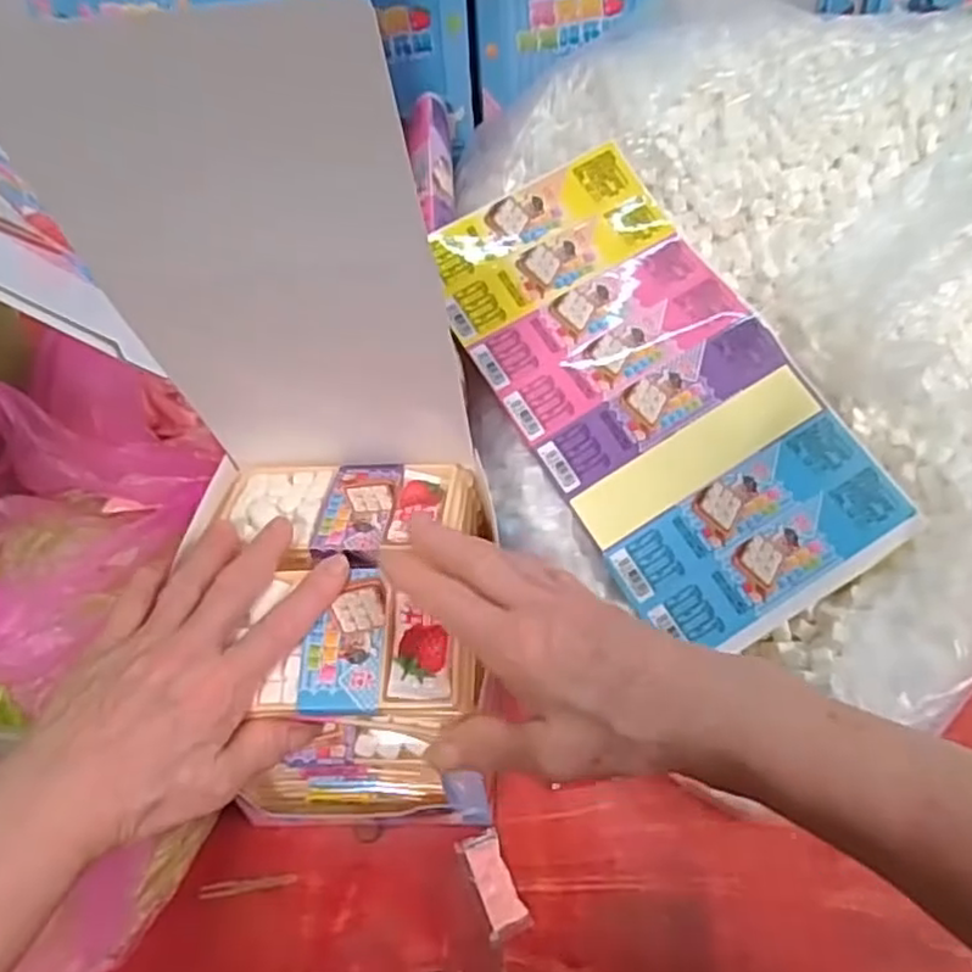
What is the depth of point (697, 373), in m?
0.506
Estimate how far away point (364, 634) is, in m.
0.362
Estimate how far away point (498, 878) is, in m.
0.435
